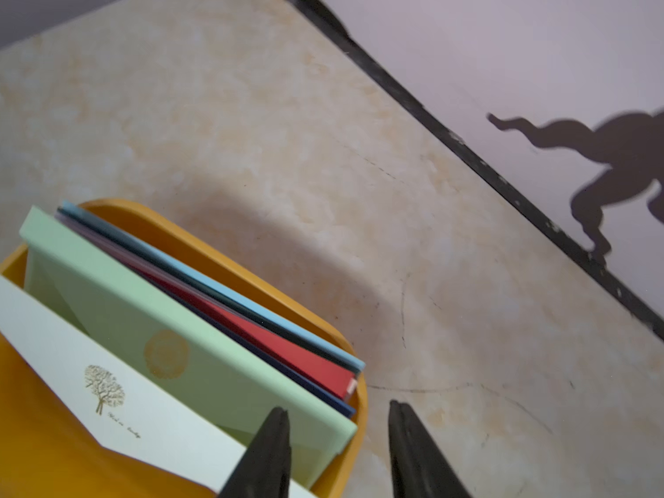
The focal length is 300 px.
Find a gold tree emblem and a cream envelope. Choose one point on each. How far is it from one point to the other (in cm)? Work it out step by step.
Gold tree emblem: at (107, 390), depth ≈ 14.6 cm
Cream envelope: at (134, 418), depth ≈ 14.6 cm
Gap in the image plane ≈ 1.8 cm
Depth gap = 14.6 − 14.6 = 0.0 cm
Total distance = √(gap in the image plane² + depth gap²) = √(1.8² + 0.0²) = 1.8 cm
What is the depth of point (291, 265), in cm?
27.3
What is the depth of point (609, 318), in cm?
28.5
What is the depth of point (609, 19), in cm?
22.8
